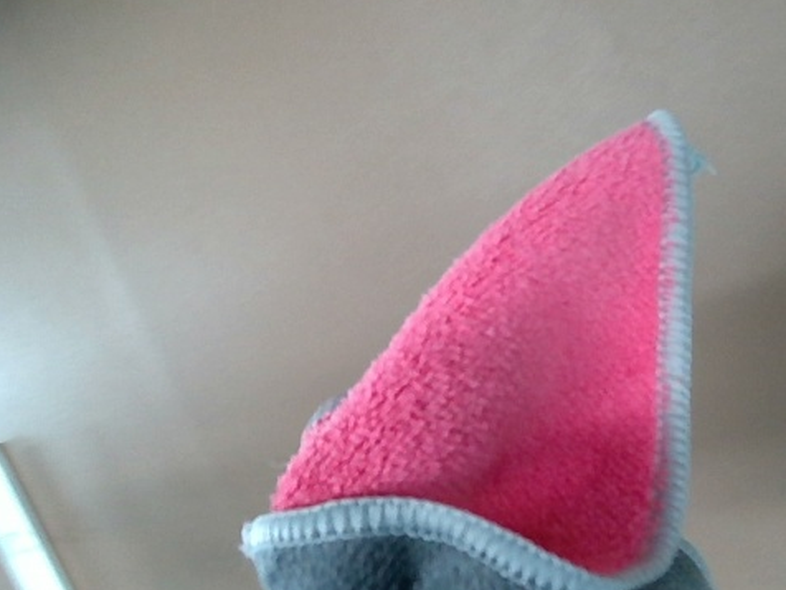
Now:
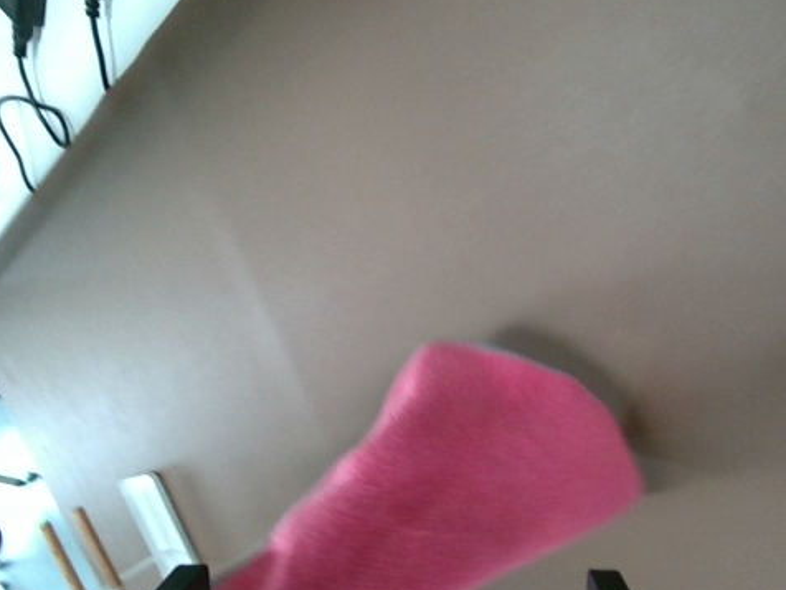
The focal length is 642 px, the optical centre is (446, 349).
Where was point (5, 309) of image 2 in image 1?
out of view
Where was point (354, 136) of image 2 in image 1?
[211, 65]
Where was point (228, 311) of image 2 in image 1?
[74, 262]
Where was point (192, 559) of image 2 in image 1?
[39, 541]
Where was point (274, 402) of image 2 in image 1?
[127, 365]
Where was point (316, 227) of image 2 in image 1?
[170, 168]
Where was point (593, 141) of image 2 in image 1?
[464, 80]
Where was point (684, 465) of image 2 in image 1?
hidden
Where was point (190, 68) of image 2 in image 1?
out of view
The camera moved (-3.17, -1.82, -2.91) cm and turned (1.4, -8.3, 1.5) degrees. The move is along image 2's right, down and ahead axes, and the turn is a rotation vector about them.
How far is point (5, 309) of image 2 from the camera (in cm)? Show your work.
Match in image 1: out of view, so can't triangulate
Depth ≈ 100.2 cm
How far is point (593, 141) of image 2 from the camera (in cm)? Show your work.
Match in image 1: (464, 80)
Lens distortion: small
With the camera's turn undone = (464, 80) rotated by (-1.4, 8.3, -1.5) degrees = (551, 93)
Disparity in y = 93 - 141 = -48 px
Pixels from centre = 93 - 349 = -256 px
Depth = (focal length * move down - pixels from centre * move ahead) / disparity = (642 * (-1.82) - (-256) * (-2.91)) / (-48) = (-1168.44 - 744.96) / (-48) = -1913.4 / (-48) = 39.9 cm
